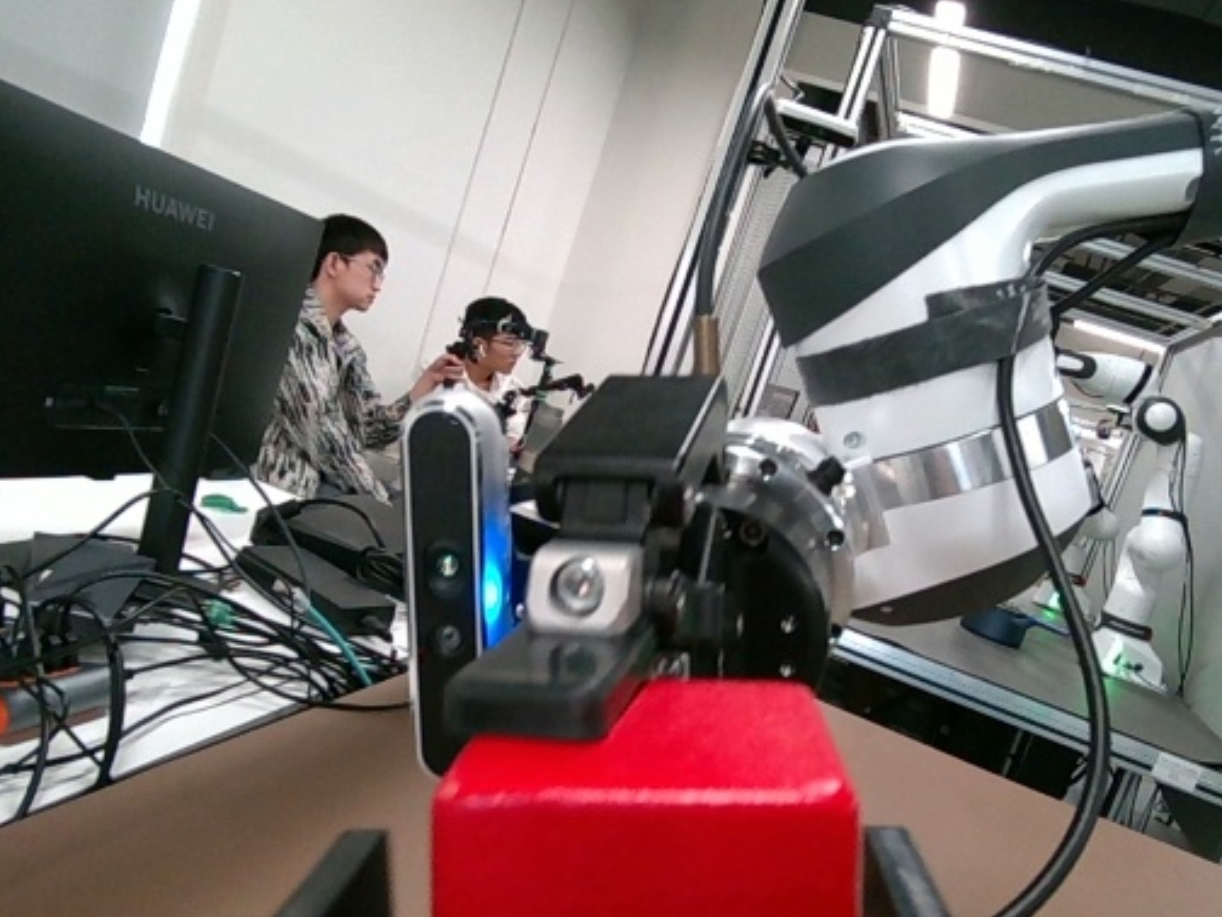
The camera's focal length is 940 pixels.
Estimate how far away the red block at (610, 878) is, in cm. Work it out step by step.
Real size ≈ 5.4 cm
Opposite edges: (435, 878), (857, 878)
Size in pixels = 857 − 435 = 422 px
Depth = focal length × real size / size in pixels = 940 × 5.4 / 422 = 12.0 cm
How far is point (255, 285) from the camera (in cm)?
104.9
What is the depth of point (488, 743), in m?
0.14
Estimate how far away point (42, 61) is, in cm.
235.4
